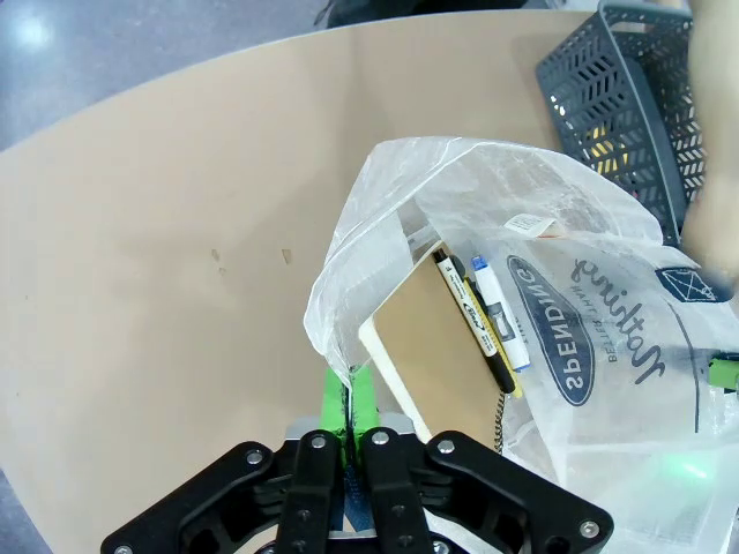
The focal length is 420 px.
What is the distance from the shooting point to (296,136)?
33.8cm

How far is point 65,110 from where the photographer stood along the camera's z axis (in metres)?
1.054

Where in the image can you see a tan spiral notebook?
(430, 359)

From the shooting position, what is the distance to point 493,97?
37.4 centimetres

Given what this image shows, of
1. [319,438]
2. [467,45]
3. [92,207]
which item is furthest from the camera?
[467,45]

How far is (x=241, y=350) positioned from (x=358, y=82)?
0.255 metres

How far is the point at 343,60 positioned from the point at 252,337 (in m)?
0.258

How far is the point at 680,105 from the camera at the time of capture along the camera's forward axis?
14.95 inches

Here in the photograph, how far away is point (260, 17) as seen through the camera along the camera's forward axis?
1.163 metres

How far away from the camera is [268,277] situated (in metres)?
0.336

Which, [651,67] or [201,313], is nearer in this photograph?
[201,313]

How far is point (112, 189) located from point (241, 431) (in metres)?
0.236

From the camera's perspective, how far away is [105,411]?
0.306 meters

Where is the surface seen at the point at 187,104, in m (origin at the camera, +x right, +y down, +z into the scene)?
(-0.157, -0.155, 0.317)

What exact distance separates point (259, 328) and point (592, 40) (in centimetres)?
37.5

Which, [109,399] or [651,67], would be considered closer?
[109,399]

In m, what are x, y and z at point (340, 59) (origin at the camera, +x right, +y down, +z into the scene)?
(-0.026, -0.203, 0.343)

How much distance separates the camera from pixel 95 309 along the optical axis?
0.998 feet
